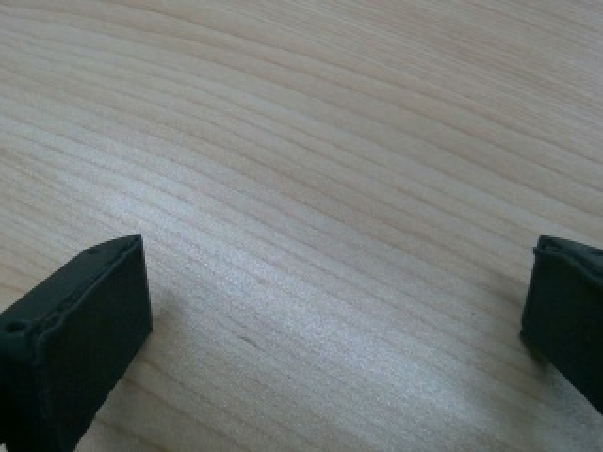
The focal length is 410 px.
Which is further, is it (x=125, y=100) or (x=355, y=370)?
(x=125, y=100)

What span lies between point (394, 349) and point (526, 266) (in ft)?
0.135

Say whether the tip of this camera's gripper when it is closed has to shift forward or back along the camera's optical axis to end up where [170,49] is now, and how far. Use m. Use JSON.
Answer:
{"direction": "forward", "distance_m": 0.028}

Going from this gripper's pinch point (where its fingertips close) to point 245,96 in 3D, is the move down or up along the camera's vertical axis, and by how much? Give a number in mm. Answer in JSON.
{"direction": "up", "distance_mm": 48}

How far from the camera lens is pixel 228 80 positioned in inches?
5.27

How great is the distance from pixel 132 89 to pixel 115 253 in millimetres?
78

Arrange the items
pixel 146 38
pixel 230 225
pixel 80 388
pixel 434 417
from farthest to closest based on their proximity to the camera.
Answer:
1. pixel 146 38
2. pixel 230 225
3. pixel 434 417
4. pixel 80 388

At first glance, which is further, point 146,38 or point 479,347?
point 146,38

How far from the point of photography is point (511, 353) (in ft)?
0.310

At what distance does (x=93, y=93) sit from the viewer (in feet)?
0.431

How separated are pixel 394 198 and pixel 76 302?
8.1cm

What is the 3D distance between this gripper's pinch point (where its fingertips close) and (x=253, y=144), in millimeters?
40

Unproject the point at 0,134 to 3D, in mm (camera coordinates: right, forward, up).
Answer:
(-92, 124, 28)

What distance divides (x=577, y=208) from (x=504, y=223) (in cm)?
2.2

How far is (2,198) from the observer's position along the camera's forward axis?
0.114m

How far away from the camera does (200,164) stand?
0.119m

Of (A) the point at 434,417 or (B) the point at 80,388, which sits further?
(A) the point at 434,417

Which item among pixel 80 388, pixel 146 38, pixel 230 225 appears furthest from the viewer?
pixel 146 38

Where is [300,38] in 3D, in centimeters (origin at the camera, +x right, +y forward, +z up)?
(0.0, 14.3, 6.6)

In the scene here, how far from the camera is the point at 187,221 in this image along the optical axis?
0.110 m

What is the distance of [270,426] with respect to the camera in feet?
0.289

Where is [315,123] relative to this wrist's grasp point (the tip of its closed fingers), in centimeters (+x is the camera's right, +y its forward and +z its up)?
(-0.4, 1.3, 3.8)

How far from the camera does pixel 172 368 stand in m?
0.094

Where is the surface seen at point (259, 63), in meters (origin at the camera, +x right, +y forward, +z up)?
(-0.014, 0.137, 0.055)

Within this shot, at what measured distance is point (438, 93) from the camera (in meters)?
0.131

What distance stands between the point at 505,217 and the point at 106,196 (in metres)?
0.110

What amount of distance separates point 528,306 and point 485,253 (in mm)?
20
